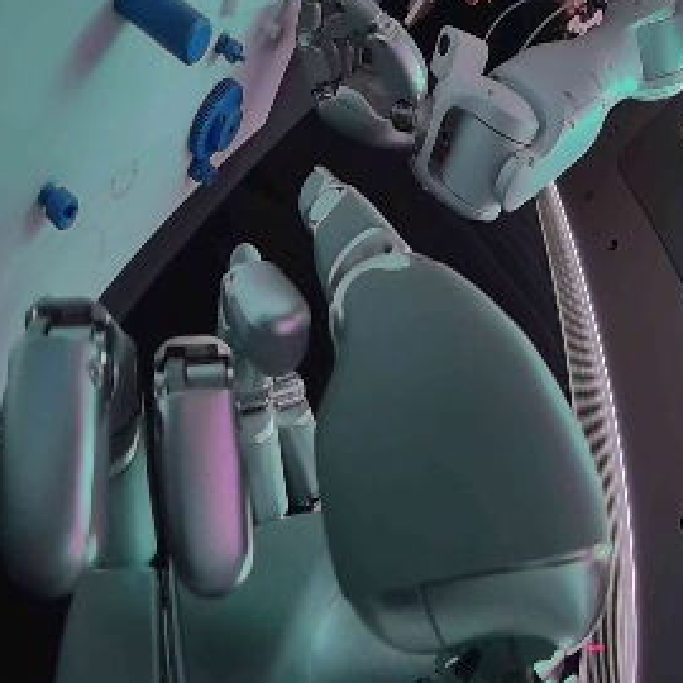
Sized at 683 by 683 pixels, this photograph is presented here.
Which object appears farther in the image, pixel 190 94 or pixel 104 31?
pixel 190 94

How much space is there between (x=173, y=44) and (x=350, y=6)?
0.614ft

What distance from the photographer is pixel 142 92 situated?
138 millimetres

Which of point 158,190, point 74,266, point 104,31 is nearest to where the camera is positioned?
point 104,31

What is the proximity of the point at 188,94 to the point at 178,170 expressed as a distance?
0.070 m

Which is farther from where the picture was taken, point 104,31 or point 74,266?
point 74,266

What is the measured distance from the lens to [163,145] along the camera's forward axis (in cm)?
19.8

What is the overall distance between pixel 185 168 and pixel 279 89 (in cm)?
20.3

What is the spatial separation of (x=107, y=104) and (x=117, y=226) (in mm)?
99

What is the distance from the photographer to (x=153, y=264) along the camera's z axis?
12.98 inches

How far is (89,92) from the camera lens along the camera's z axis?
0.100 metres

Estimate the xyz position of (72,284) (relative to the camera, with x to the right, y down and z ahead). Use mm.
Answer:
(-172, -26, 176)

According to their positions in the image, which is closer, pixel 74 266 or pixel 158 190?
pixel 74 266

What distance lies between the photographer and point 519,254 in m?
1.726

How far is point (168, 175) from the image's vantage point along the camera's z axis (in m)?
0.235

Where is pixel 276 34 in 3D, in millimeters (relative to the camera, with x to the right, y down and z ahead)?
(-59, -221, 253)

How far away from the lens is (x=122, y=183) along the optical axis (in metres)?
0.174

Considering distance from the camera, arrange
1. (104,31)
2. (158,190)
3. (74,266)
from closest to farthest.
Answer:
(104,31)
(74,266)
(158,190)

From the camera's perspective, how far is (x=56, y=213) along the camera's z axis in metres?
0.105

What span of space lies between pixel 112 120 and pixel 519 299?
5.638 ft

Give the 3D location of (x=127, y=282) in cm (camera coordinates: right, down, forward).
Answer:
(-20.6, -4.3, 28.7)

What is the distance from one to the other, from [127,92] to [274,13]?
6.72 inches

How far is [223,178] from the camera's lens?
16.05 inches
